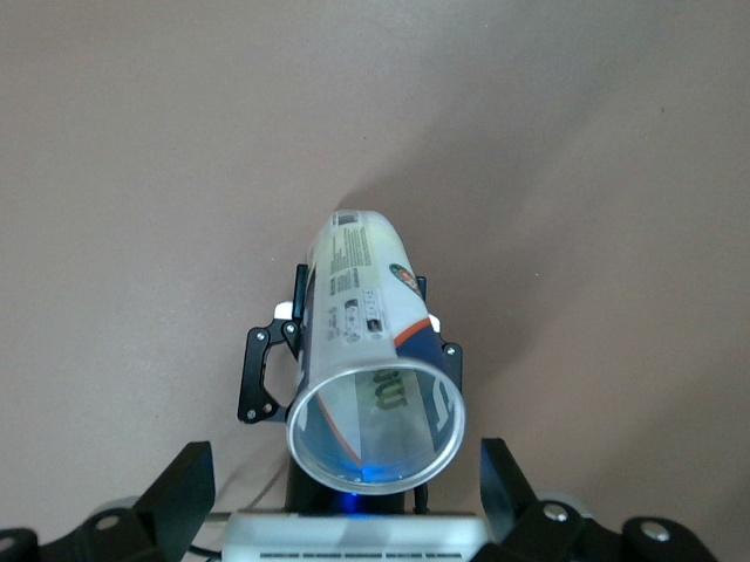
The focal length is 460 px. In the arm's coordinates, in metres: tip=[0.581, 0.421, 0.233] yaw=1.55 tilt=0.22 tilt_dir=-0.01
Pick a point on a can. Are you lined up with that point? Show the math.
Can: pixel (376, 422)
Going straight down, the gripper lands at: (352, 381)
Gap right in the image: about 0.011 m
Gap up in the image: about -0.019 m
Image right, in the arm's axes = (cos(yaw), sin(yaw)) = (cos(1.55), sin(1.55)) = (0.021, 1.000)
Image up, in the arm's axes = (-sin(yaw), cos(yaw)) = (-1.000, 0.021)
Move = gap right * image right + gap up * image up = 0.011 * (0.021, 1.000) + (-0.019) * (-1.000, 0.021) = (0.019, 0.011) m
Target = tip + move = (0.581, 0.421) + (0.019, 0.011) = (0.600, 0.432) m
Length of the move = sqrt(0.019^2 + 0.011^2) = 0.022 m
Lined up (within 0.02 m)? 0.022 >= 0.02, so no
